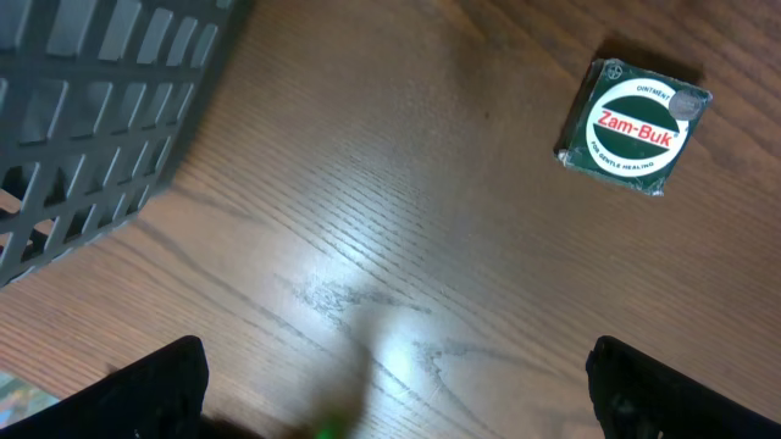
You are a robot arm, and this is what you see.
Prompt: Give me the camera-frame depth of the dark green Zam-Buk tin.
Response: It's about 225 millimeters away.

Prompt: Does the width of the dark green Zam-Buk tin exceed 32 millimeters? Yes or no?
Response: yes

